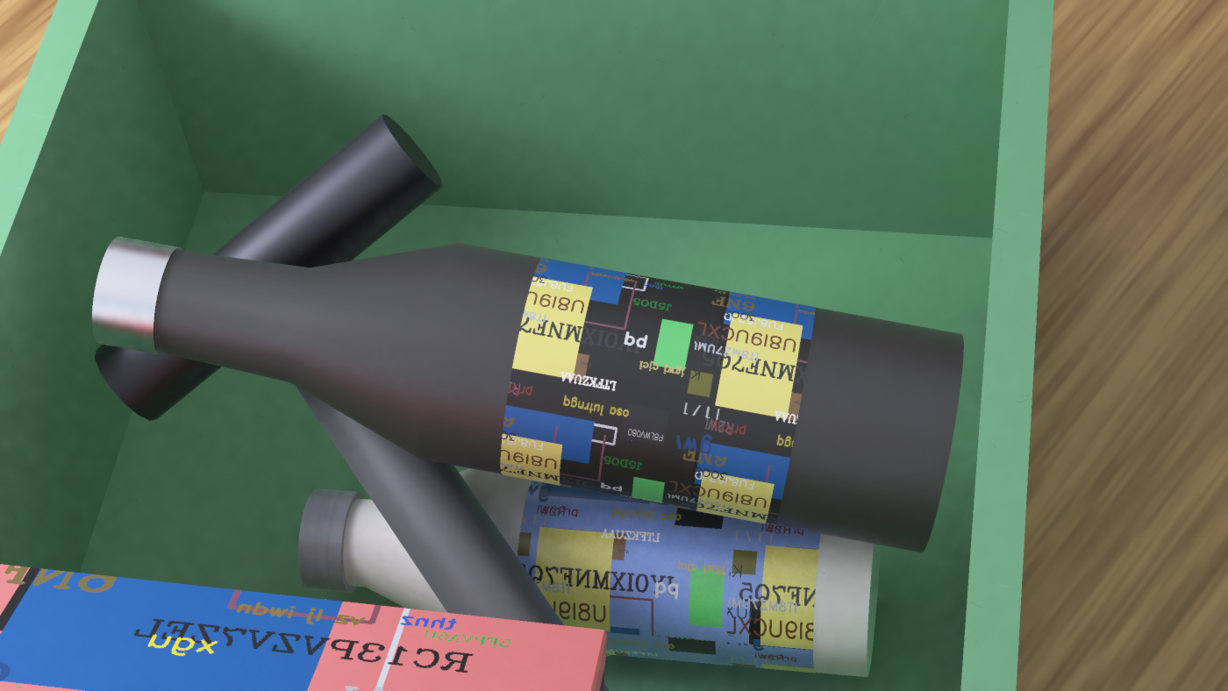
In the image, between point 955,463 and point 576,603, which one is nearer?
point 576,603

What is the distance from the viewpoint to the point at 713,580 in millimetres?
656

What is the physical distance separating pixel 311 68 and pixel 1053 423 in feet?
0.866

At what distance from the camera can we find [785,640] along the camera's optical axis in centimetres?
65.7

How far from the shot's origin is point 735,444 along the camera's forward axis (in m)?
0.608

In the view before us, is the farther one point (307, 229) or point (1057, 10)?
point (1057, 10)

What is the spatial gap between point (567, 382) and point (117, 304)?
0.125 meters

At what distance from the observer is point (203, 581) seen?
72.8cm

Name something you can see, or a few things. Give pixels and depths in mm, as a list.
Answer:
- bottle (578,376): 609 mm

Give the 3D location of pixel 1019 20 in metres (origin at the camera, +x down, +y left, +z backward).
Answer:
(-0.094, -0.117, -0.679)

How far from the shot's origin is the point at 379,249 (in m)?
0.801

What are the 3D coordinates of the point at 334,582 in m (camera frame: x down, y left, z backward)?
(0.070, 0.082, -0.690)

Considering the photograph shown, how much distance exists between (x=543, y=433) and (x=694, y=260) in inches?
7.32

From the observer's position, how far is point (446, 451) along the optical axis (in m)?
0.625

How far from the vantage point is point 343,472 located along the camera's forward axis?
0.748 m

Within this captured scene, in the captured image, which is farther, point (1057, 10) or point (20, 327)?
point (1057, 10)

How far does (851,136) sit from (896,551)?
0.135m

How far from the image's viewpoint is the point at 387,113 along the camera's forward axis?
2.544 ft
